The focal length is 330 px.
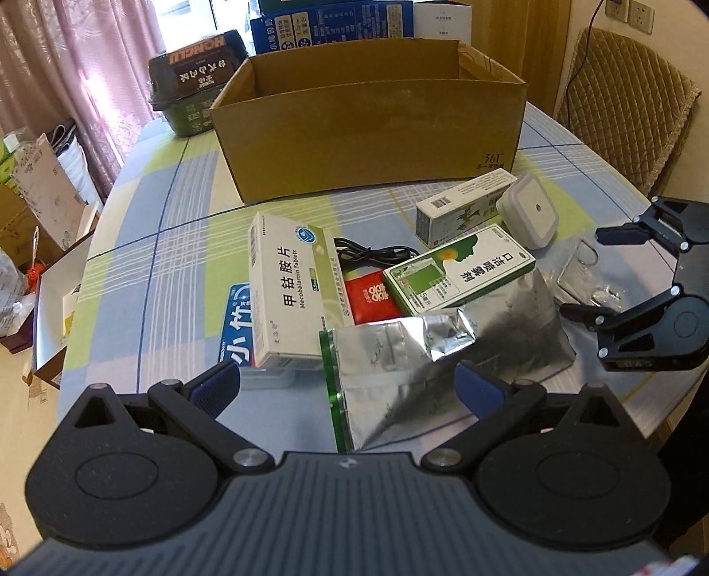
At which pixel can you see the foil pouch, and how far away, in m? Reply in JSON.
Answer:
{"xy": [425, 354], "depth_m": 0.186}

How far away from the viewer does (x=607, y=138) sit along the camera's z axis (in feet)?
2.172

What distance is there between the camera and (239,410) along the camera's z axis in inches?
8.97

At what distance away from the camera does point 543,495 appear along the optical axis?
0.142ft

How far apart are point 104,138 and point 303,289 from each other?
158.8 cm

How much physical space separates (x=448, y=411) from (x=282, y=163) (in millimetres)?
289

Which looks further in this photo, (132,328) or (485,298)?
(132,328)

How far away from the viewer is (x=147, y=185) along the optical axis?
440 mm

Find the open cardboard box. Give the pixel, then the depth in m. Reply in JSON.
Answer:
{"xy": [367, 129], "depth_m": 0.309}

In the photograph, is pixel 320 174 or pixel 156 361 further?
pixel 320 174

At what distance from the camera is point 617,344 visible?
16.3 cm

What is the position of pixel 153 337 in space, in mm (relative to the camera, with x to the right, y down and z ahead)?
(-186, 51, 274)

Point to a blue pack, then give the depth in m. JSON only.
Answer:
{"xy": [236, 328], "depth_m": 0.233}

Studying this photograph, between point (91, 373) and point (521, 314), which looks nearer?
point (521, 314)

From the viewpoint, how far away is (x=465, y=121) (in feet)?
1.002

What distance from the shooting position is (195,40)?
40.5 centimetres

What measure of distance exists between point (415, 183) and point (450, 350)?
0.249m

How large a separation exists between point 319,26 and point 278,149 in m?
0.302

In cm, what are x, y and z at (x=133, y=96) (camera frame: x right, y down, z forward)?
(-98.7, -85.4, 109.4)

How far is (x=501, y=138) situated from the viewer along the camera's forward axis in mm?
328
